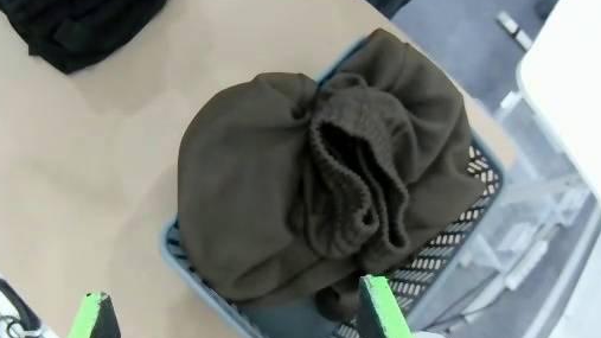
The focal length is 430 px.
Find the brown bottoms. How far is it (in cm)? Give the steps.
Pixel: (317, 180)
Endpoints: (236, 84), (405, 262)
Size in pixels = sqrt((405 - 236)^2 + (262 - 84)^2) = 245 px
Physical size ≈ 22.1 cm
Distance from the camera = focal length * physical size / size in pixels = 430 * 22.1 / 245 = 38.8 cm
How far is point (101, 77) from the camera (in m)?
0.506
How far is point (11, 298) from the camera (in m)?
0.567
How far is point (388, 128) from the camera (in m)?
0.364
